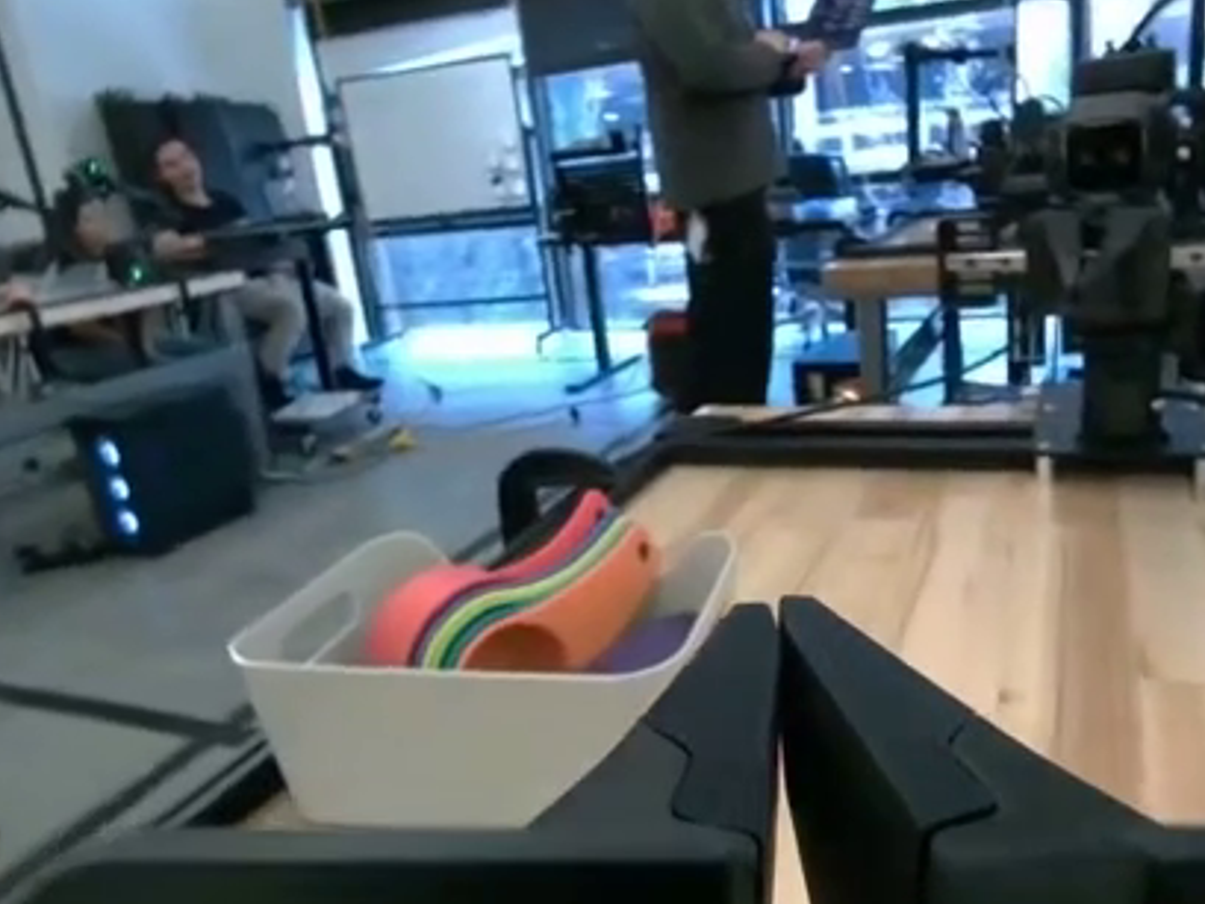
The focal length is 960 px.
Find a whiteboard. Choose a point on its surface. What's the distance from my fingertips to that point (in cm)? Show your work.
Where the fingertips would meet: pixel (769, 641), depth ≈ 11.0 cm
Whiteboard: pixel (431, 116), depth ≈ 519.2 cm
Forward = object depth − fingertip depth = 519.2 − 11.0 = 508.2 cm
Right of the fingertips ≈ -136.9 cm
Down from the fingertips ≈ -197.6 cm
Straight-line distance = √(forward² + right² + down²) = √(508.2² + (-136.9)² + (-197.6)²) = 562.2 cm
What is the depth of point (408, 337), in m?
5.553
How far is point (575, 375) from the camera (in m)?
5.059
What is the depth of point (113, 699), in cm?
233.5
